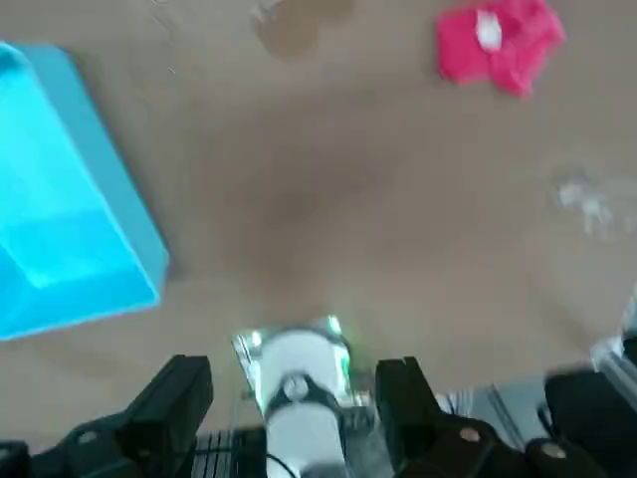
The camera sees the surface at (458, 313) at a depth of 28.3 in.
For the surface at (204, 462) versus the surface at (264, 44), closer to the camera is the surface at (264, 44).
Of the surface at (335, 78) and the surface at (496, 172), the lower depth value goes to the surface at (335, 78).
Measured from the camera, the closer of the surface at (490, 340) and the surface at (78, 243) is the surface at (78, 243).
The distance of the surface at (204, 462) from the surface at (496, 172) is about 60.7 in.
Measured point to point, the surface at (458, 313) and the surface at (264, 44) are 21.9 in apart.
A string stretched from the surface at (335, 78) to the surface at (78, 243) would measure 17.4 in.
